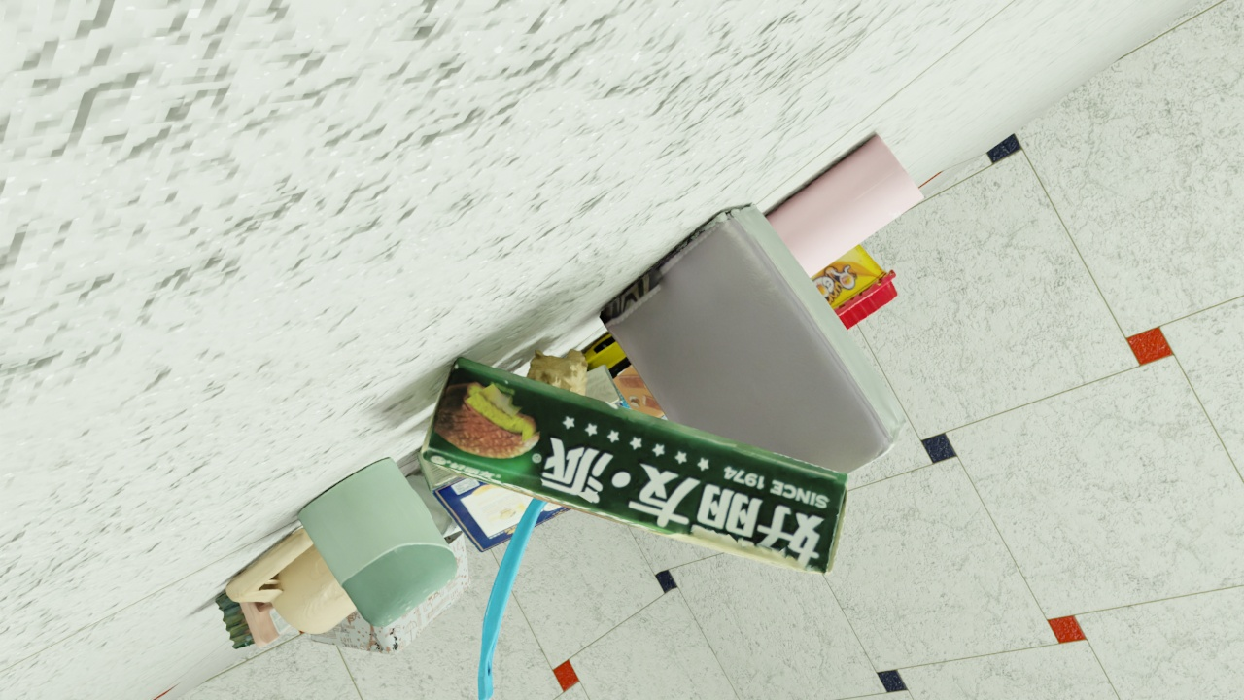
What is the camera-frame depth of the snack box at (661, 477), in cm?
54.8
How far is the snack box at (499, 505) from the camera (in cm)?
83.6
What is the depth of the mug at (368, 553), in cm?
69.6
